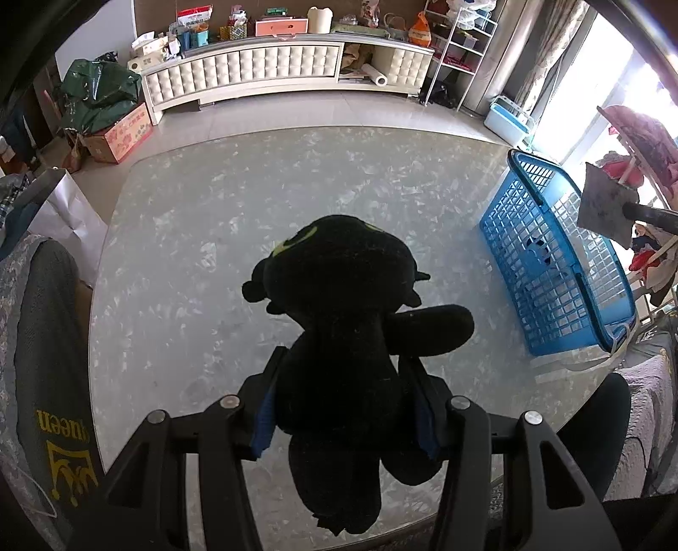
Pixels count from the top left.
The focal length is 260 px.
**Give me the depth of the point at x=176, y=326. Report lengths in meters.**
The point at x=176, y=326 sits about 0.229 meters away.

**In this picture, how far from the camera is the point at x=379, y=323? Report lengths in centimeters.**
9.6 centimeters or so.

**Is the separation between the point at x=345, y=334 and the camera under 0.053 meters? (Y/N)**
N.

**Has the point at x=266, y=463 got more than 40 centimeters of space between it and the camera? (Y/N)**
N.

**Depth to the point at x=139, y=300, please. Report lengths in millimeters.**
Depth: 230 millimeters.

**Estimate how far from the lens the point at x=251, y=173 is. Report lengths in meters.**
Depth: 0.324 meters.

